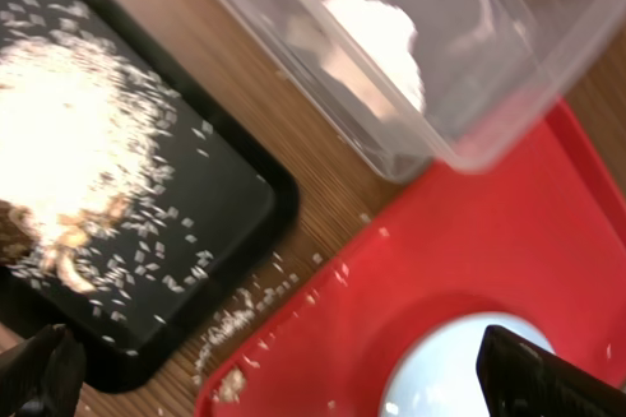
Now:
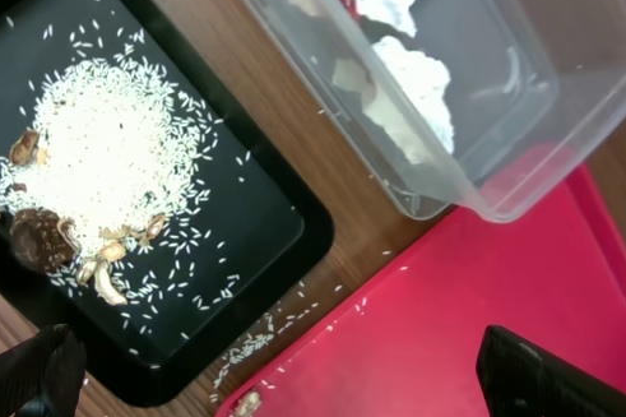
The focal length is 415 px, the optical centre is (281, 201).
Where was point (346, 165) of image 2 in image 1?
[312, 128]
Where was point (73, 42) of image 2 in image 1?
[4, 21]
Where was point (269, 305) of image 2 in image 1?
[240, 279]
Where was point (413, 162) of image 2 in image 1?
[379, 117]
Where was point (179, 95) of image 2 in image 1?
[125, 68]
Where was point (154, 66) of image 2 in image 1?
[96, 41]
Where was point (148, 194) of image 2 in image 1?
[104, 175]
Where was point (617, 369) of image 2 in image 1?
[619, 318]
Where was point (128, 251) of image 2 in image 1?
[89, 236]
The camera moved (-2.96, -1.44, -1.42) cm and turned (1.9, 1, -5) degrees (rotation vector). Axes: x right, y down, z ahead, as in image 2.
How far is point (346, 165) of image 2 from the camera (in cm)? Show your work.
Match in image 1: (312, 128)
Lens distortion: small
Corrected for the turn = (312, 128) rotated by (-1.9, -1, 5) degrees = (310, 145)
Shift in x = 310 - 346 = -36 px
Pixels from centre = 310 - 281 = 29 px
Depth = (focal length × move right - pixels from centre × move ahead) / shift = (415 × (-2.96) - 29 × (-1.42)) / (-36) = (-1228.4 - (-41.18)) / (-36) = -1187.22 / (-36) = 33.0 cm
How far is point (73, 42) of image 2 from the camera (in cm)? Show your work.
Match in image 1: (4, 21)
Lens distortion: small
Corrected for the turn = (4, 21) rotated by (-1.9, -1, 5) degrees = (14, 12)
Shift in x = 14 - 73 = -59 px
Pixels from centre = 14 - 281 = -267 px
Depth = (focal length × move right - pixels from centre × move ahead) / shift = (415 × (-2.96) - (-267) × (-1.42)) / (-59) = (-1228.4 - 379.14) / (-59) = -1607.54 / (-59) = 27.2 cm
